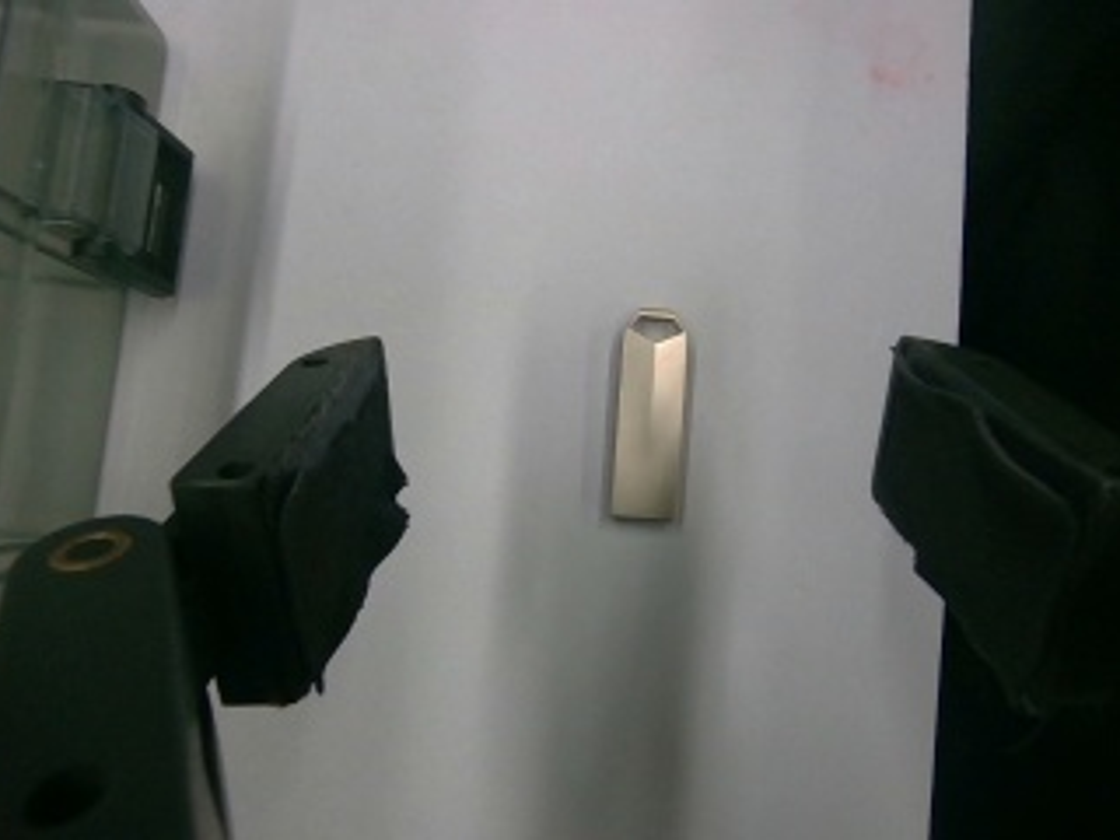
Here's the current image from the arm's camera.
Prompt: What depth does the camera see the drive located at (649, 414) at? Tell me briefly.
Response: Looking through the camera, the drive located at (649, 414) is about 140 millimeters away.

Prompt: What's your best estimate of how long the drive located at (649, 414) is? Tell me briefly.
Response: Measured along its longest side, the drive located at (649, 414) is about 39 millimeters.

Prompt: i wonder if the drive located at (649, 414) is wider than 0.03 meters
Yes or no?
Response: No

